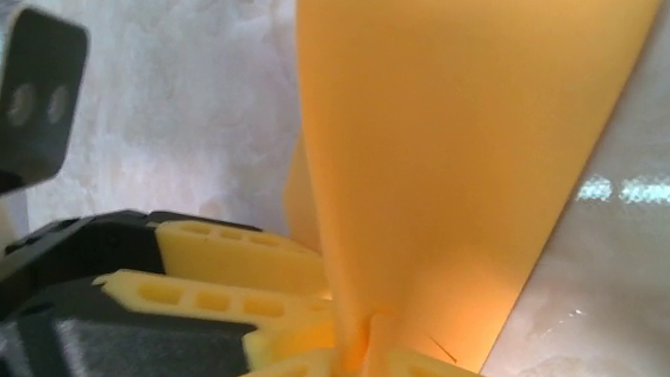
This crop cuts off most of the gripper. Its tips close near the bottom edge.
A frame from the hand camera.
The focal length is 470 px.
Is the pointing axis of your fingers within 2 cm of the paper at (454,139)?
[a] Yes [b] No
b
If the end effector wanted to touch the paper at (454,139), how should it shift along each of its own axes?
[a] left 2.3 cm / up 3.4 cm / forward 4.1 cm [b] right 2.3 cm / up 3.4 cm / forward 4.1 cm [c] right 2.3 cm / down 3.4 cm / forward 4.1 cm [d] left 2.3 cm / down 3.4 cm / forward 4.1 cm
b
